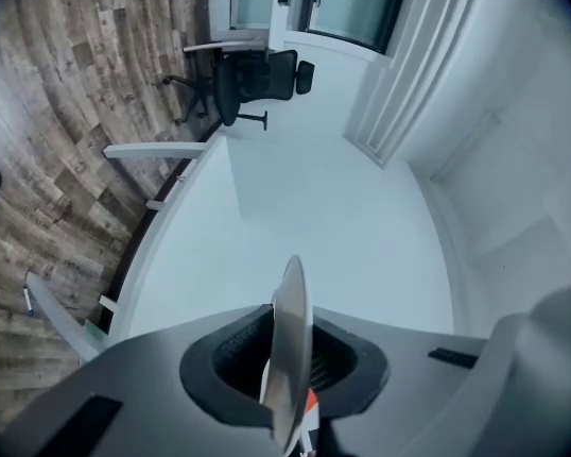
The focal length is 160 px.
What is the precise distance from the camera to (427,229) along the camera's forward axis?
1206 mm

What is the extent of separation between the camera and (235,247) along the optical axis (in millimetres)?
911

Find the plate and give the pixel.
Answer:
(290, 351)

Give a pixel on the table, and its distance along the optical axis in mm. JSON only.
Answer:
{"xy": [298, 227], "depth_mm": 1056}

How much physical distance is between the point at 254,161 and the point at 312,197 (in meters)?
0.62

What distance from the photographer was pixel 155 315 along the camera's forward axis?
0.28 metres

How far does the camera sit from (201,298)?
0.53 m

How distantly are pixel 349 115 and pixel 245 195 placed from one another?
1.51m

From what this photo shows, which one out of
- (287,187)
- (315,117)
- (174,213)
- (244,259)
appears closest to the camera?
(174,213)

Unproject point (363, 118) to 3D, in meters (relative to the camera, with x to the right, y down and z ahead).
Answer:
(0.905, -1.251, 1.519)

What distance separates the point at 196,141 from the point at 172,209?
1.51m

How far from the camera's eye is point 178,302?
0.38 metres

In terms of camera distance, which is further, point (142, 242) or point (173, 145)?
point (142, 242)

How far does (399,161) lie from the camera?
168.6 cm

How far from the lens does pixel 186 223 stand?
385 millimetres

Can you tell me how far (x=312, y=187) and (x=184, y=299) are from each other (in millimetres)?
1131

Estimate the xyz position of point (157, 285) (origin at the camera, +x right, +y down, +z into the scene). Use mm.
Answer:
(-287, 131, 291)

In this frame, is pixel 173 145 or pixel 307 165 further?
pixel 307 165

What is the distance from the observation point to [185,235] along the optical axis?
389 millimetres
